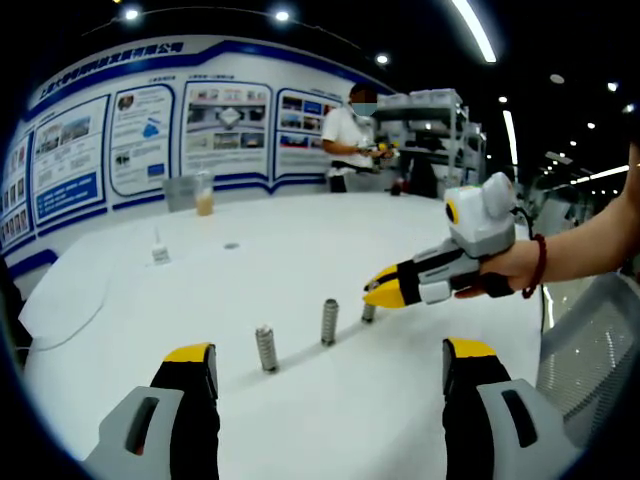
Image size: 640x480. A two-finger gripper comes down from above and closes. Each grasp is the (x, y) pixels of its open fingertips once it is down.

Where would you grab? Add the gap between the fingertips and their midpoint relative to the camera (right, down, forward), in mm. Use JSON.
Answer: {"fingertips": [[312, 337], [343, 312]], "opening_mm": 54, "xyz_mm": [4, 84, 213]}

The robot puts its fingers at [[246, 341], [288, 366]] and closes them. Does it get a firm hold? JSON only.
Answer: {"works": true}

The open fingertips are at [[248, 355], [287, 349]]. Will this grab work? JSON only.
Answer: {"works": true}

